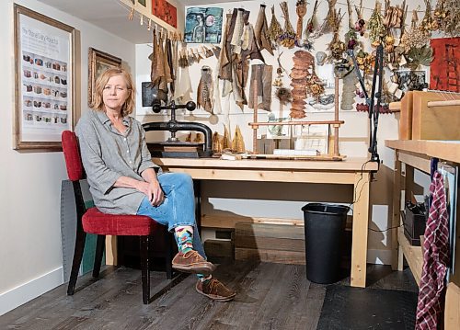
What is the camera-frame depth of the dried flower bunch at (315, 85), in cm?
331.4
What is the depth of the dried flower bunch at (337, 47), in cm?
326.2
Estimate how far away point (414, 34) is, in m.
3.139
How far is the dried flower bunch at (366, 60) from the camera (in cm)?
321.1
